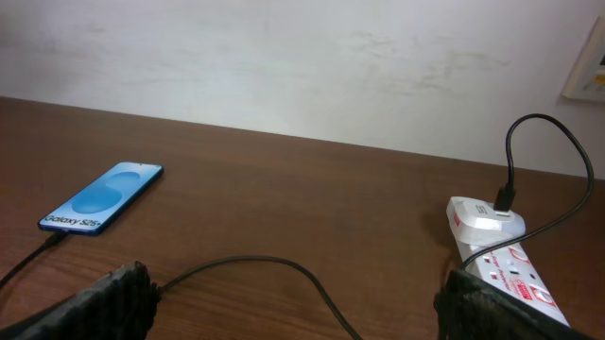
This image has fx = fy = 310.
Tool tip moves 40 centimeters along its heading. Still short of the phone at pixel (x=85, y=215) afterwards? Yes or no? no
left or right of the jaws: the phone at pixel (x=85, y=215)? left
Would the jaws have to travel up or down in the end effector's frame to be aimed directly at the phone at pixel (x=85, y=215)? down
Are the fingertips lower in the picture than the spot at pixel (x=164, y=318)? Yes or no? no
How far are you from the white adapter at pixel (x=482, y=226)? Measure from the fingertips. 30.6 centimeters
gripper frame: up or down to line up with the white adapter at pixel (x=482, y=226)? down
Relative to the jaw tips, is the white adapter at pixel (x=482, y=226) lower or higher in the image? higher
